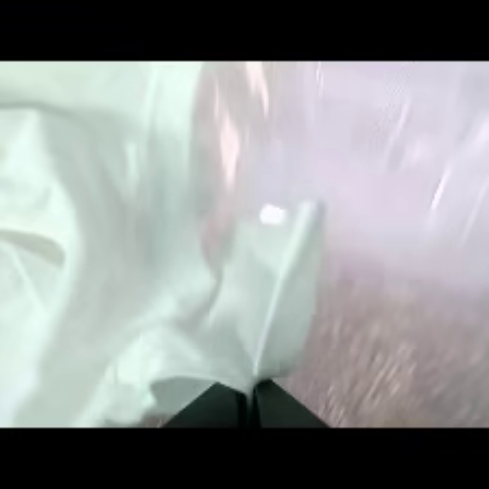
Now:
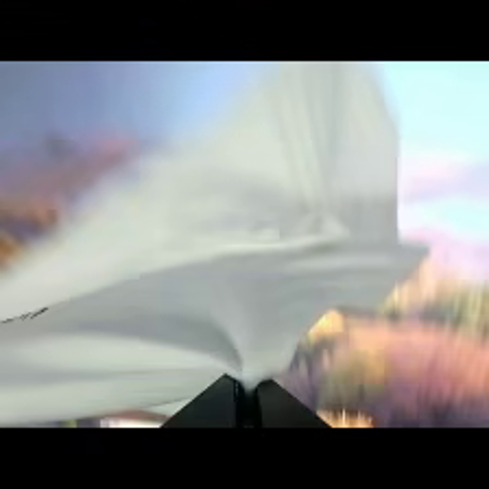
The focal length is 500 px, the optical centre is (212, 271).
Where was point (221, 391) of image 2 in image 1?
on the gripper
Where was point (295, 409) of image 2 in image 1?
on the gripper
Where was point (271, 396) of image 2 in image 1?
on the gripper
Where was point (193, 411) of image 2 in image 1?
on the gripper
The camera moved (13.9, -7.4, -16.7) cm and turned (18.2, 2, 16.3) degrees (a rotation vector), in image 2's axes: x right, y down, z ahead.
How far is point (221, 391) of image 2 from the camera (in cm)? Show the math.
Same point in image 1: it moves with the camera, so can't triangulate
Depth: about 16.5 cm
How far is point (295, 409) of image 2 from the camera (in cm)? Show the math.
Same point in image 1: it moves with the camera, so can't triangulate
Depth: about 14.9 cm
